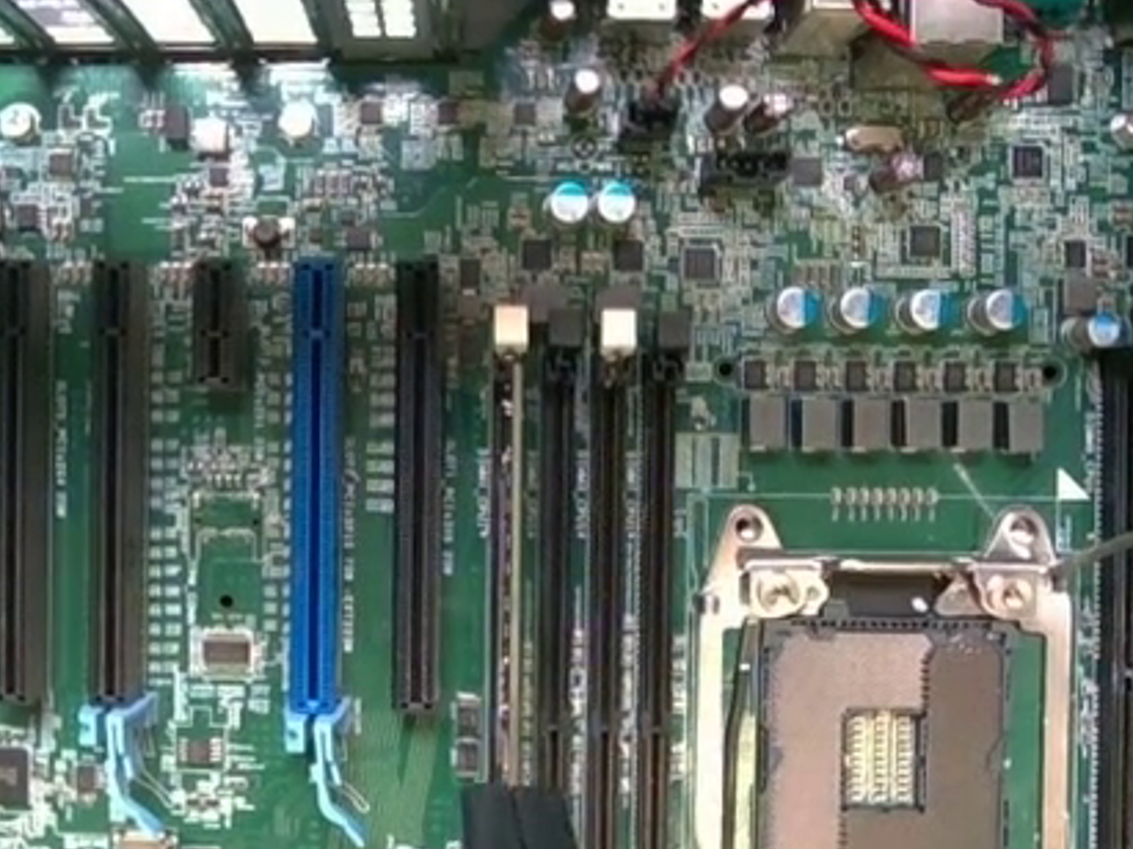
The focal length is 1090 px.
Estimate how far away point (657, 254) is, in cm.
22.4
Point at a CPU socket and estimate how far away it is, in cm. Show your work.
Location: (891, 756)
Endpoints: (695, 721), (1070, 726)
Apparent span = sqrt((1070 - 695)**2 + (726 - 721)**2) = 375 px
Actual span ~ 7.7 cm
Distance from the camera = focal length * actual span / apparent span = 1090 * 7.7 / 375 = 22.4 cm
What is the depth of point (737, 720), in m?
0.22
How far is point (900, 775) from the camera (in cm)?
22.1
